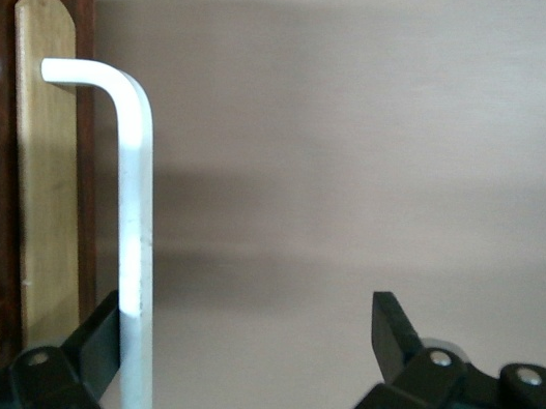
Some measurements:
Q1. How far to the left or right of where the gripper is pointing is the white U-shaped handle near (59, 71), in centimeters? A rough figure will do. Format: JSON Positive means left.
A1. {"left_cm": 6}

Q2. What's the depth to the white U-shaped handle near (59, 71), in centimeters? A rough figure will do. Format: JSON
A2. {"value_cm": 13}

